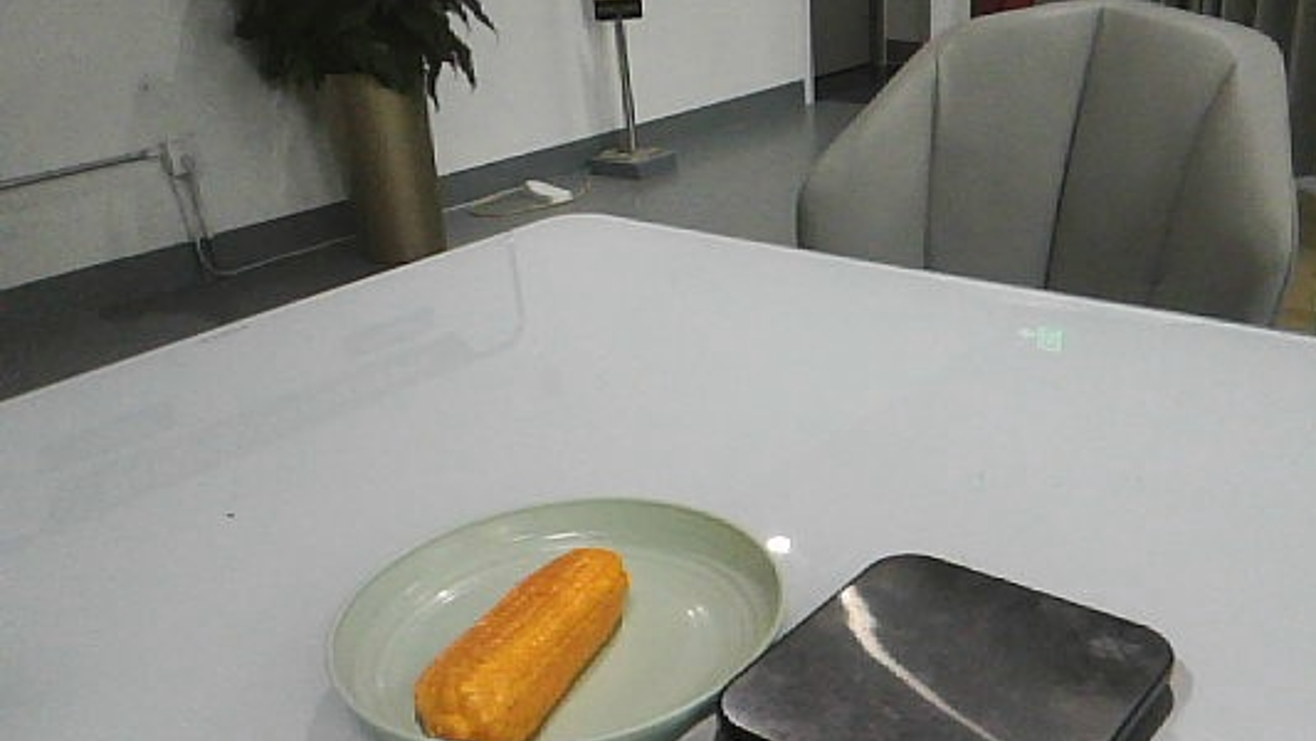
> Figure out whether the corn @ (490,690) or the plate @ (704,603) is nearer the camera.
corn
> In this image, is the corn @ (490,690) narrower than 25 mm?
no
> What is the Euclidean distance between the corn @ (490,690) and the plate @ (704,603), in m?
0.132
